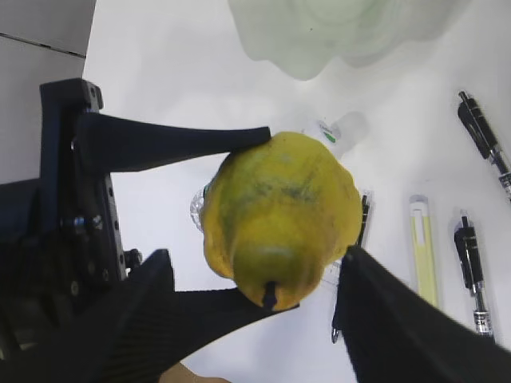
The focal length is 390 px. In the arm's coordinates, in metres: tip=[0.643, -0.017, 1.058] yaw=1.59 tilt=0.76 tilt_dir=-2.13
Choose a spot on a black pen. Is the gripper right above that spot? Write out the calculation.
Black pen: pixel (471, 116)
Where the gripper would land: (445, 195)
Gap right in the picture ≈ 0.019 m
Gap up in the picture ≈ 0.067 m
Picture right, in the arm's axes = (cos(yaw), sin(yaw)) = (cos(1.59), sin(1.59)) = (-0.019, 1.000)
Picture up, in the arm's axes = (-sin(yaw), cos(yaw)) = (-1.000, -0.019)
Move = gap right × picture right + gap up × picture up = 0.019 × (-0.019, 1.000) + 0.067 × (-1.000, -0.019) = (-0.067, 0.018) m
New position = tip + move = (0.643, -0.017) + (-0.067, 0.018) = (0.576, 0.001) m
Length of the move = √((-0.067)² + 0.018²) = 0.069 m
Lined up (within 0.02 m)? 0.069 ≥ 0.02, so no
